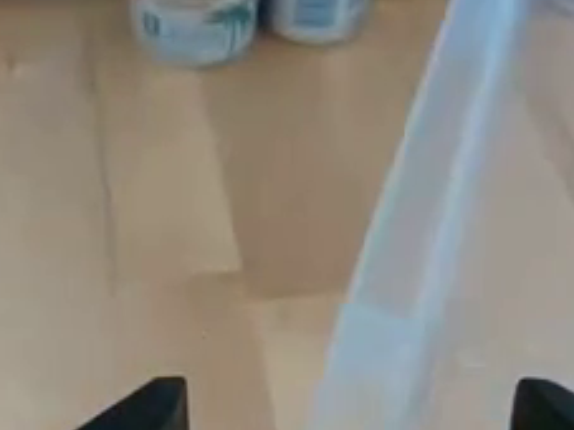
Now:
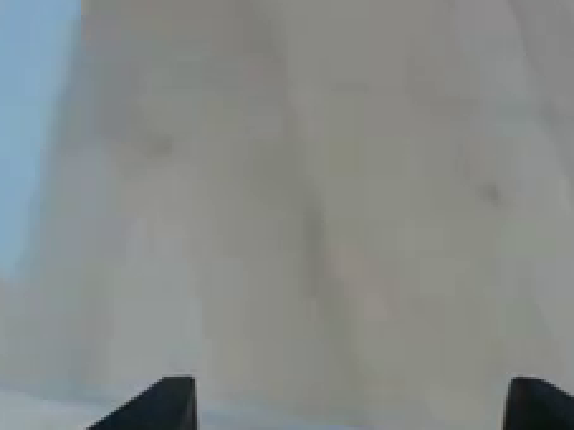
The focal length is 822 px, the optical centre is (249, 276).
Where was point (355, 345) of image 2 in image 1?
out of view
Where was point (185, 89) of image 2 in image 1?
out of view
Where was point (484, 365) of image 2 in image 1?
out of view
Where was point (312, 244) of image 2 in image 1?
out of view
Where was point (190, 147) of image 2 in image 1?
out of view
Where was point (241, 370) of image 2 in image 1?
out of view
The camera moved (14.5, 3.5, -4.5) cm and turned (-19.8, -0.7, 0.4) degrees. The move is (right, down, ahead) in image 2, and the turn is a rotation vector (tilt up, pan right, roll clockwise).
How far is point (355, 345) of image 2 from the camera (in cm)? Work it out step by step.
Match in image 1: out of view, so can't triangulate
Depth by eye ≈ 28.8 cm
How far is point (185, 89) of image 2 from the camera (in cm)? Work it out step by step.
Match in image 1: out of view, so can't triangulate
Depth by eye ≈ 31.6 cm
